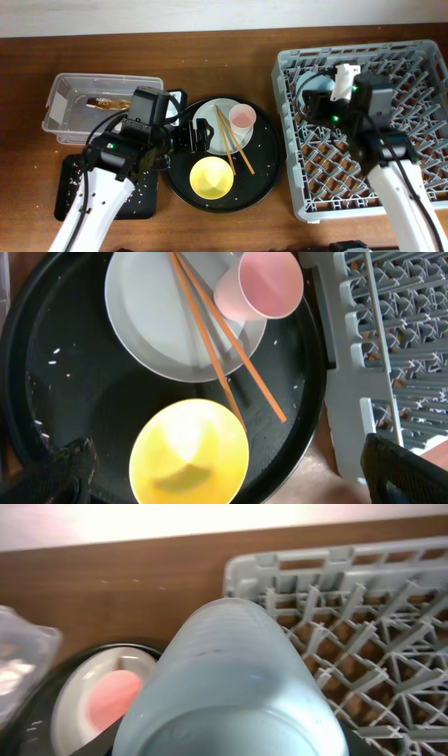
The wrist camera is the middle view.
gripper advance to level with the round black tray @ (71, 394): 15.1 cm
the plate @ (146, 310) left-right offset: left: 9.4 cm
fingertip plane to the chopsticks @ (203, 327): 22.1 cm
